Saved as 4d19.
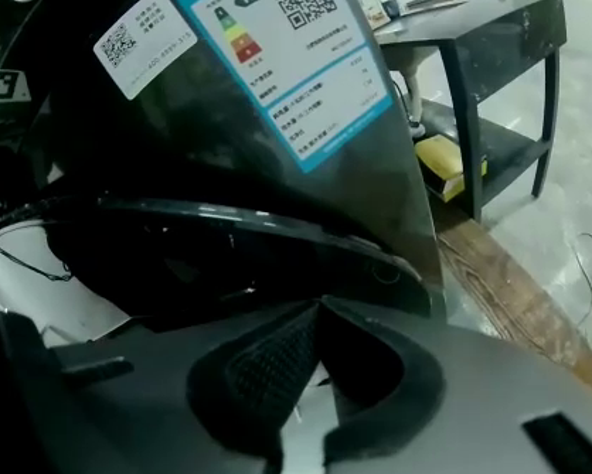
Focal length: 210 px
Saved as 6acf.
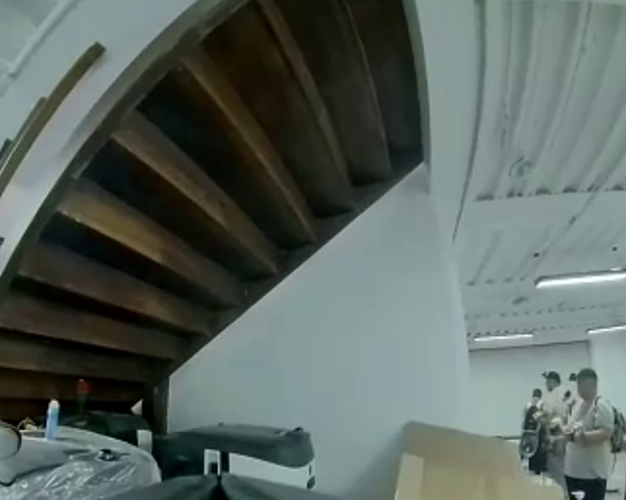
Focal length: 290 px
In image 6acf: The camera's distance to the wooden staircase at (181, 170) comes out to ninety-six centimetres.
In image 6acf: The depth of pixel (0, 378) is eighty centimetres.
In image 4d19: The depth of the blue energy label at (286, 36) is six centimetres.
